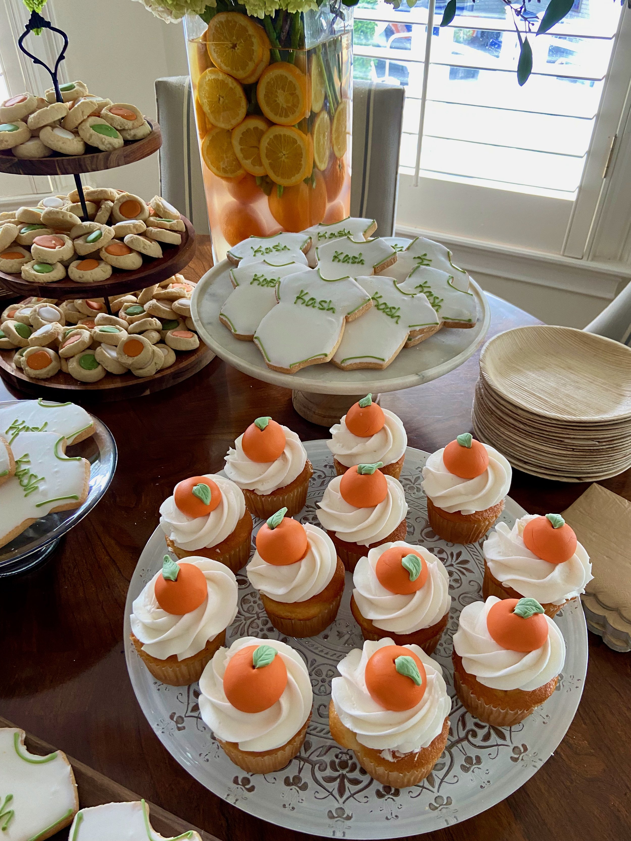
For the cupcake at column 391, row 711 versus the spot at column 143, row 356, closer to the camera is the cupcake at column 391, row 711.
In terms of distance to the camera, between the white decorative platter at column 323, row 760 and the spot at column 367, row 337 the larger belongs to the spot at column 367, row 337.
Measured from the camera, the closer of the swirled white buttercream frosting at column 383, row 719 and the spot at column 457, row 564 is the swirled white buttercream frosting at column 383, row 719.
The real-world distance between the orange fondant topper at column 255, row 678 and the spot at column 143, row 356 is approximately 394 mm.
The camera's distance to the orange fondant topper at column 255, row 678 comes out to 456 mm.
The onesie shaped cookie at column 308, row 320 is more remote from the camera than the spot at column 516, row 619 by 160 mm.
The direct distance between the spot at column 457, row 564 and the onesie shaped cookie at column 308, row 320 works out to 226 mm.
